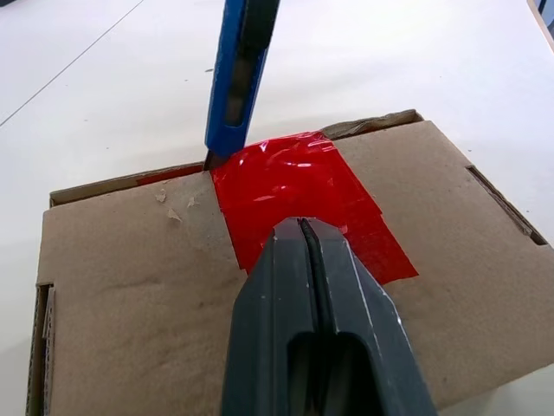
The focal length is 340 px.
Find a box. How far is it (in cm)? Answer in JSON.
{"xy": [141, 279], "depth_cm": 10.0}
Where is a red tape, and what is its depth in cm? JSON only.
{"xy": [297, 175], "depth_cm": 11.7}
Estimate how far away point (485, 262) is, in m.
0.10
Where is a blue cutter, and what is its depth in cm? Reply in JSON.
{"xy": [248, 19], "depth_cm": 9.3}
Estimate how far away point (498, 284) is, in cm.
9.7
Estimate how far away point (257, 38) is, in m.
0.10
